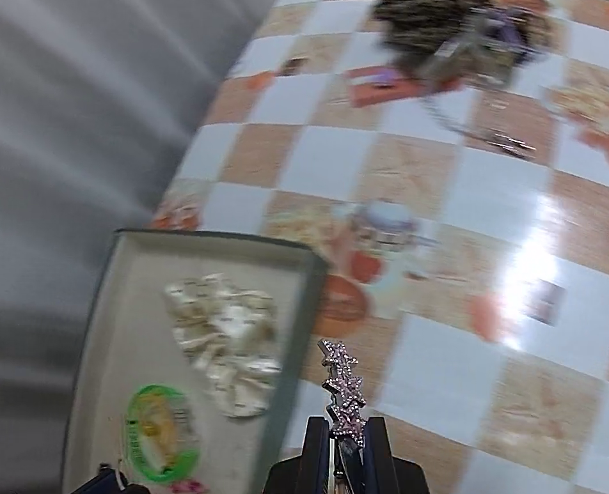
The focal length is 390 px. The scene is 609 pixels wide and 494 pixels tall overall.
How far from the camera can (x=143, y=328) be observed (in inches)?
12.73

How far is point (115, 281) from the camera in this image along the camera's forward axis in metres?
0.343

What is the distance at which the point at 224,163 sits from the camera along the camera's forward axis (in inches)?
13.99

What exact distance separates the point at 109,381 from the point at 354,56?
378 millimetres

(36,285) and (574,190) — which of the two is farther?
(36,285)

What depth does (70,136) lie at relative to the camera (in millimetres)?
488

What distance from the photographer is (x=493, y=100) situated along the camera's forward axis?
0.264 metres

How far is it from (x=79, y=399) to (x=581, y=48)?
0.550 m

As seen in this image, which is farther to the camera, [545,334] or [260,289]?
[260,289]

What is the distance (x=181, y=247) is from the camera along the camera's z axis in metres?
0.328

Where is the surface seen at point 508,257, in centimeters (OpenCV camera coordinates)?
(12.5, 0.2, 22.0)

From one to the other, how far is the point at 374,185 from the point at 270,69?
197 mm

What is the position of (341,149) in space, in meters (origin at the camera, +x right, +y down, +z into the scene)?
(0.028, -0.078, 0.303)

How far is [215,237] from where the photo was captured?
0.285 metres

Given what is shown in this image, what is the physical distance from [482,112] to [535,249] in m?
0.116

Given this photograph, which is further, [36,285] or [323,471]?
[36,285]

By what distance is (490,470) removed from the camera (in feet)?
0.581
